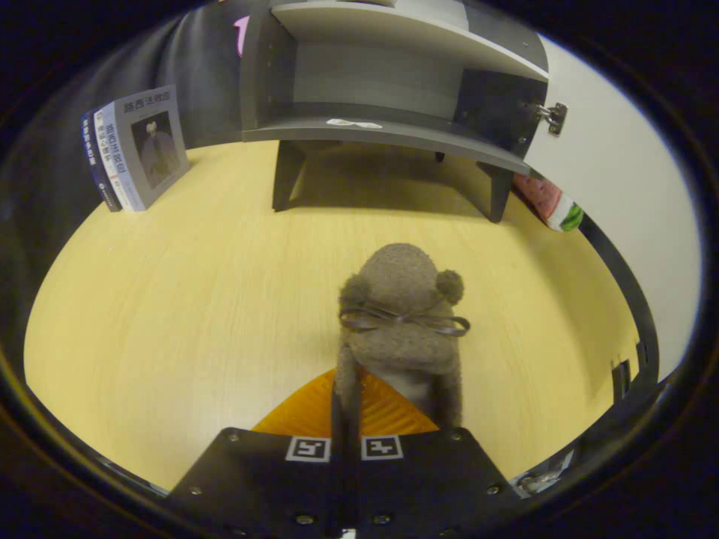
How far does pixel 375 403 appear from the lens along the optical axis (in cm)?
10.4

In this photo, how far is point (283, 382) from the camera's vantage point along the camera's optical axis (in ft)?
0.578

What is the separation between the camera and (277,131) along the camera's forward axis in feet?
0.690

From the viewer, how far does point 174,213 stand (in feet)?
0.984

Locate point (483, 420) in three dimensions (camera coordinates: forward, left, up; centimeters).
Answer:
(16.5, -11.8, -15.8)

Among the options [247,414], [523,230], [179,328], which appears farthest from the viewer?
[523,230]

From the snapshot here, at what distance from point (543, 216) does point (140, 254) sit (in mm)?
741

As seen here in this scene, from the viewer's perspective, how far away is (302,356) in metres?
0.195

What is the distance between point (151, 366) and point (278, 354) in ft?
0.451

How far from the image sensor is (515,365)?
20.7 cm

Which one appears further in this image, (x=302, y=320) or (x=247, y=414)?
(x=302, y=320)

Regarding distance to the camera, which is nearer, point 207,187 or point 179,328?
point 179,328

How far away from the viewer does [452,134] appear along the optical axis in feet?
0.996

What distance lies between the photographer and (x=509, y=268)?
308mm

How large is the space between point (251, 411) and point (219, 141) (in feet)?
2.452

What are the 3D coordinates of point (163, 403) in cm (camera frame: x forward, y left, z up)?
(13.4, 17.6, -13.7)

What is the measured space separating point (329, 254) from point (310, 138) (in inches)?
6.05

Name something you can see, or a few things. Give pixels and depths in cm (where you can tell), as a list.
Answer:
- pale yellow wood-grain tabletop (163, 299): 20.5 cm
- thin ribbon bow (401, 315)
